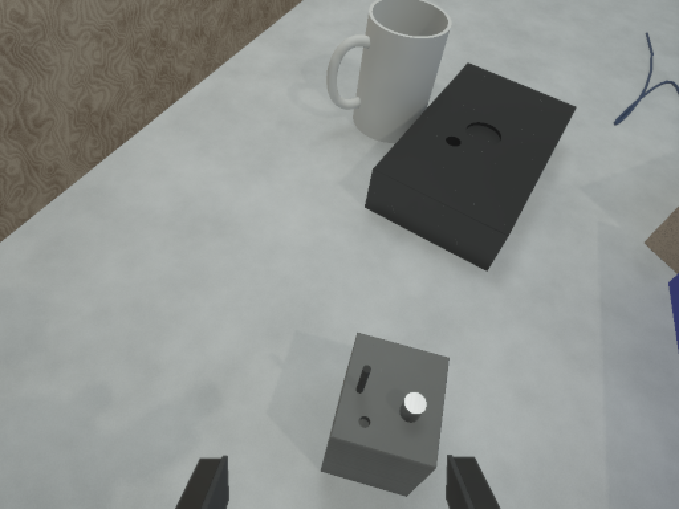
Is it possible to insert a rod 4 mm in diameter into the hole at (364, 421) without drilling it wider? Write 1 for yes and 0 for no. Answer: 1
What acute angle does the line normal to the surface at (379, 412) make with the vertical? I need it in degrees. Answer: 0 deg
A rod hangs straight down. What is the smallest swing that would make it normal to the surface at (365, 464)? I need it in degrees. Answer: 90 deg
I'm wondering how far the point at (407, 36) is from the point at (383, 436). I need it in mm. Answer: 325 mm
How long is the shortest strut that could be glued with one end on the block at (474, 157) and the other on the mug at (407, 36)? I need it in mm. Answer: 7 mm
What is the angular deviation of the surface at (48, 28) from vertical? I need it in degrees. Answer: 0 deg
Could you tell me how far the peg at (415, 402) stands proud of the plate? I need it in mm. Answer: 13 mm
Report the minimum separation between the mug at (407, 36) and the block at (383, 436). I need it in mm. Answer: 263 mm
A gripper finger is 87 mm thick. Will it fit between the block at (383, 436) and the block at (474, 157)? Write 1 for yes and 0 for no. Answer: 1
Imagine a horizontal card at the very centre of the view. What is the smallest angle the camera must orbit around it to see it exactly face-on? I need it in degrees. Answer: 38 deg
